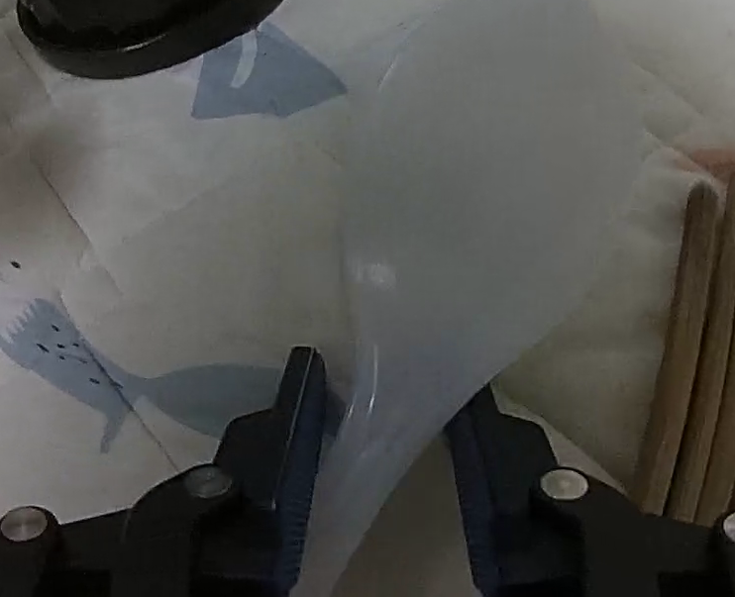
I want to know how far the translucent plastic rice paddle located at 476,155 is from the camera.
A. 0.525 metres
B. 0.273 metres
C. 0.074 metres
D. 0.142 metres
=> D
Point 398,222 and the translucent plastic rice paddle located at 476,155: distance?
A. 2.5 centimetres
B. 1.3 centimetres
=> A
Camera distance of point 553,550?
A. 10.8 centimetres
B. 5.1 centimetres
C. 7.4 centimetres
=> C
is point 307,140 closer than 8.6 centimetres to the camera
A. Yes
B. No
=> B
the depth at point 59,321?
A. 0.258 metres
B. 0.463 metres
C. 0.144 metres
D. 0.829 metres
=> C
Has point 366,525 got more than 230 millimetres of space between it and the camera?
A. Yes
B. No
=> B
